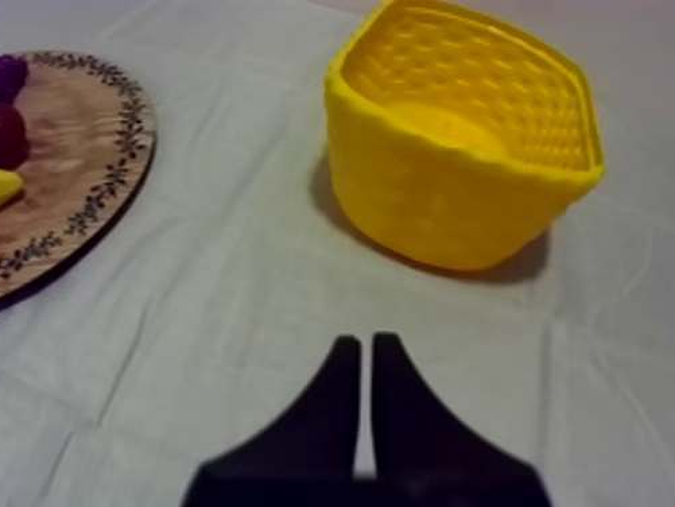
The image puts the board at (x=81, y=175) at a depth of 0.340 meters.
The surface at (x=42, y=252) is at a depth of 0.289 meters.
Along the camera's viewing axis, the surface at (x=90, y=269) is 0.302 meters out.
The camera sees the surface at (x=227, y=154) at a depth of 0.390 meters.
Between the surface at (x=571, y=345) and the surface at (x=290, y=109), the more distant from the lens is the surface at (x=290, y=109).
